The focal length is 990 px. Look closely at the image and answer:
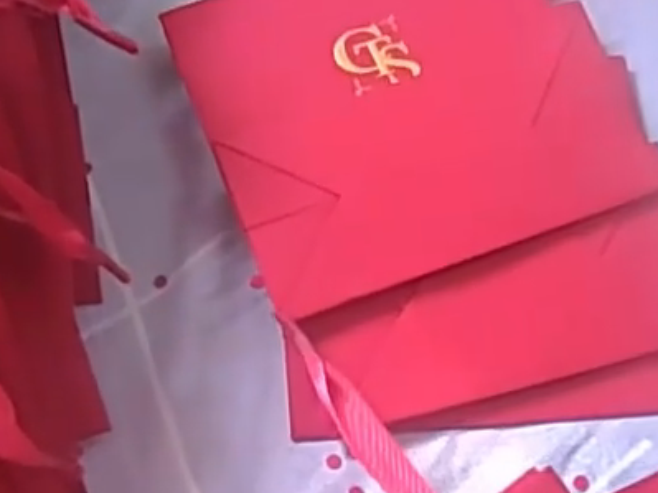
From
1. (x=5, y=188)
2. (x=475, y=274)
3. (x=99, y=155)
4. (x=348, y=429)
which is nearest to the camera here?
(x=5, y=188)

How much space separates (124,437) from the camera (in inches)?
12.80

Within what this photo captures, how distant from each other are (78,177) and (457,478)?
0.161m

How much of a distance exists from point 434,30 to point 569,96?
57mm

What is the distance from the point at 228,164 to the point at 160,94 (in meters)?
0.069

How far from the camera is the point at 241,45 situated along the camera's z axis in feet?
1.207

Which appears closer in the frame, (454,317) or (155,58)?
(454,317)

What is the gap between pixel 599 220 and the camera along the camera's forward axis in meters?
0.337

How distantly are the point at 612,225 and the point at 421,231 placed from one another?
0.065 m

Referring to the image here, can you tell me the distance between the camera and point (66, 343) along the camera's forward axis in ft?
0.995

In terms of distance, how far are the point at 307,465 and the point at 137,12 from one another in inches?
7.88

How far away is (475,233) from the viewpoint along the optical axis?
332 mm

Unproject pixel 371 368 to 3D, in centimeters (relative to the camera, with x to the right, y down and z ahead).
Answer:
(1.4, 4.0, 32.1)

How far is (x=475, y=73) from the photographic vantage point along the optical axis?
35.9cm

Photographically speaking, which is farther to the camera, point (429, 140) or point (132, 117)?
point (132, 117)

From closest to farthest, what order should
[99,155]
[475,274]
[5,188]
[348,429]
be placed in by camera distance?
1. [5,188]
2. [348,429]
3. [475,274]
4. [99,155]

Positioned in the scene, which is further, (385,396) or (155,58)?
(155,58)

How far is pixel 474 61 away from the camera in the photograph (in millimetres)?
363

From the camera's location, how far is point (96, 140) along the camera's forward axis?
37.6 cm

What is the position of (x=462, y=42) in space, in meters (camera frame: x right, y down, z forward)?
(0.049, -0.075, 0.368)

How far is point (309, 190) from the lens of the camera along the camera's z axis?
333 millimetres

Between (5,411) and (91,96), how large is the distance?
0.162 metres

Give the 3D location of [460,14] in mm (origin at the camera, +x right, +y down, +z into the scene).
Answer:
(49, -87, 376)
